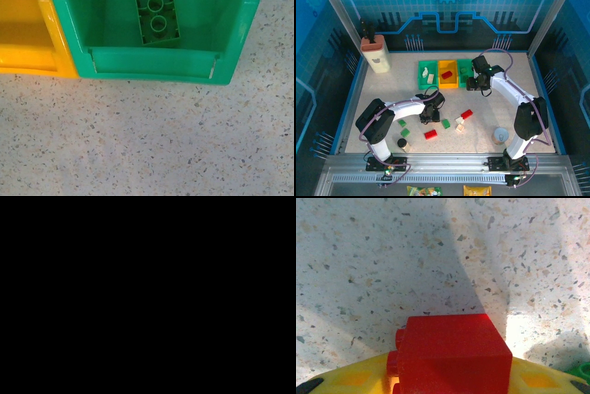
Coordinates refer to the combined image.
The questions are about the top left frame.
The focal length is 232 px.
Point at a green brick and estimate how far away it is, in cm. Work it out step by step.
Position in the image: (156, 13)
Endpoints: (138, 14), (175, 9)
Size in pixels = √((175 − 138)² + (14 − 9)²) = 37 px
Real size ≈ 3.2 cm
Depth = focal length × real size / size in pixels = 232 × 3.2 / 37 = 20.1 cm
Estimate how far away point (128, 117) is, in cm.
21.9
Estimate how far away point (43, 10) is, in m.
0.146
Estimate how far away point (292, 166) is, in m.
0.204
